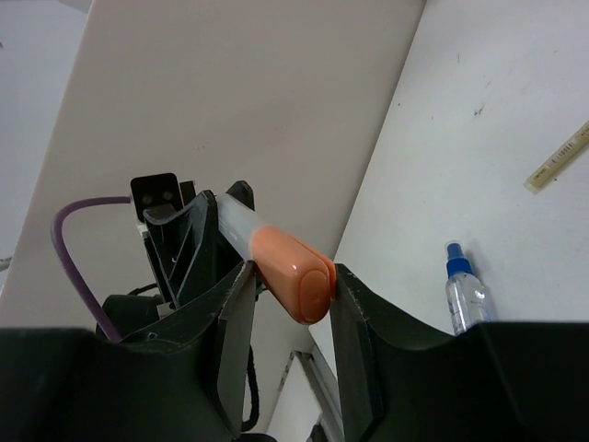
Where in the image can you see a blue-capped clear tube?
(463, 299)

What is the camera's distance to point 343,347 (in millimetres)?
107

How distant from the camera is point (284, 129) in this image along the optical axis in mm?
684

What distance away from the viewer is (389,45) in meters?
0.707

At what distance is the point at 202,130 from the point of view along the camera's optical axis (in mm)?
651

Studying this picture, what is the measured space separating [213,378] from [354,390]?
0.034 meters

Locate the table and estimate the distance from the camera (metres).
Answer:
(497, 137), 0.388 metres

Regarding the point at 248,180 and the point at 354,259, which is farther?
the point at 248,180

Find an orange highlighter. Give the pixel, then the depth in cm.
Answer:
[293,278], 12.0 cm

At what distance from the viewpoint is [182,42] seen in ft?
2.050

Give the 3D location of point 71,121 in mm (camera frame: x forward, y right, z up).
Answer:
(602, -369, 165)

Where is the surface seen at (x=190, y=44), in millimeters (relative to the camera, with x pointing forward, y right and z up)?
(628, -177, 305)

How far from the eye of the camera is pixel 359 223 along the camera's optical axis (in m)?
0.666

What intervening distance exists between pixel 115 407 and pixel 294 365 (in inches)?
28.93

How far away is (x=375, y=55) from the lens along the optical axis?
70.3 cm

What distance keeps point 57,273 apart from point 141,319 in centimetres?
43.4

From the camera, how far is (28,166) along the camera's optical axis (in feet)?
4.928

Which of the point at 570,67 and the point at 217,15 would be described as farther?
the point at 217,15

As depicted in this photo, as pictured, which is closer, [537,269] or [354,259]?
[537,269]

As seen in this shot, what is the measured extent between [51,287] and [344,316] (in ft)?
2.259
